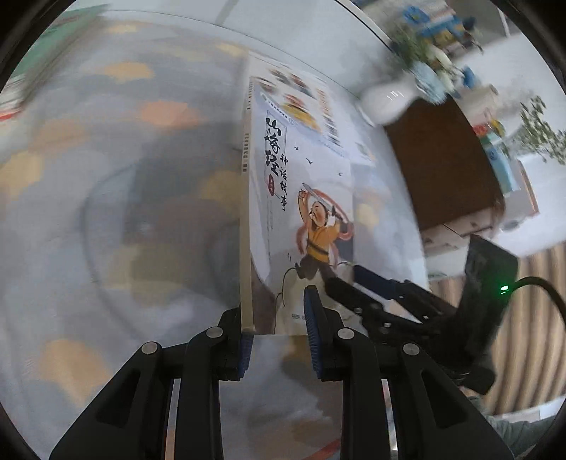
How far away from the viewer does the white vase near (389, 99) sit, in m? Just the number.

0.369

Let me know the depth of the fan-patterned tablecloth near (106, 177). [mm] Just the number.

112

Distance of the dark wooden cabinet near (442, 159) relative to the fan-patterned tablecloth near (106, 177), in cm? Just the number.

59.8

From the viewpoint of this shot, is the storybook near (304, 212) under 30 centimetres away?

Yes.

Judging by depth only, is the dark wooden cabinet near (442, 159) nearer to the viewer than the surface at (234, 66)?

No.

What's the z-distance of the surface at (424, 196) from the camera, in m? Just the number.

0.436

